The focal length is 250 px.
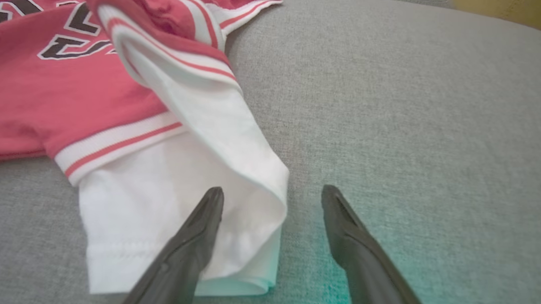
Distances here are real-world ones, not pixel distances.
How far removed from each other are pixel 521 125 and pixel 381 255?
16.8cm

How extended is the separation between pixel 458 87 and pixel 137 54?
0.203 meters

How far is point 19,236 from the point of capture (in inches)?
4.03

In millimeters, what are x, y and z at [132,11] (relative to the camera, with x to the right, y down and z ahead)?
(-47, -48, 87)

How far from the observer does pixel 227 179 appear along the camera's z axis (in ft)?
0.369

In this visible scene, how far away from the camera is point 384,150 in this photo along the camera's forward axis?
0.139 metres

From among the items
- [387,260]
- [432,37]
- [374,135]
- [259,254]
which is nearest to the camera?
[387,260]

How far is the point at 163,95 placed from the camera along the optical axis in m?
0.095

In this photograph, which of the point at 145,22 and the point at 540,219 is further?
the point at 540,219

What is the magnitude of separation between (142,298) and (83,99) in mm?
127

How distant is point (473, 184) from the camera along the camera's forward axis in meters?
0.128

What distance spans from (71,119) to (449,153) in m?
0.204

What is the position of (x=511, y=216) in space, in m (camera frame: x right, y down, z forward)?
(0.121, 0.032, 0.118)

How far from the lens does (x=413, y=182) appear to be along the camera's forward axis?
0.418ft

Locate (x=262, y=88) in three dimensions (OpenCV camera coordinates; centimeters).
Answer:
(-0.5, -4.0, 16.3)

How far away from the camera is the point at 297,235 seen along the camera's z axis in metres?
0.108

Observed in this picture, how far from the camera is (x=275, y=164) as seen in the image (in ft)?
0.333

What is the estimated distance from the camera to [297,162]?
0.131 metres

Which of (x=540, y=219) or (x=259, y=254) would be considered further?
(x=540, y=219)

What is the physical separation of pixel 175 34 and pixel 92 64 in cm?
8.9

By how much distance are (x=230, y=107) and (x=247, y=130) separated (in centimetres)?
1.3

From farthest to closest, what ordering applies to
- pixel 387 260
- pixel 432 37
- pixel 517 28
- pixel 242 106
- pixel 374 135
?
pixel 517 28, pixel 432 37, pixel 374 135, pixel 242 106, pixel 387 260

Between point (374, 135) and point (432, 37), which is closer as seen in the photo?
point (374, 135)
